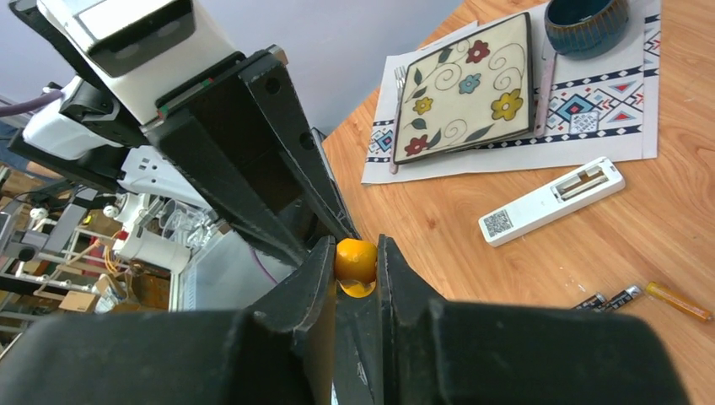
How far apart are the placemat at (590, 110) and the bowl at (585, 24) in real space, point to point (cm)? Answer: Looks like 9.5 centimetres.
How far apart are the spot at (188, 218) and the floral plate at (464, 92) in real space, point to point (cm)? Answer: Looks like 83.8 centimetres.
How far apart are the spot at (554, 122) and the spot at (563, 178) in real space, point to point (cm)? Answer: Looks like 9.2 centimetres.
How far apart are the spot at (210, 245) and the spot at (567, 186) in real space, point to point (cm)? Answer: Looks like 81.4 centimetres.
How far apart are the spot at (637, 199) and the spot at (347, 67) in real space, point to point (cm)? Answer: Looks like 55.5 centimetres.
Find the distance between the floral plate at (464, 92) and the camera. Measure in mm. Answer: Its depth is about 549 millimetres.
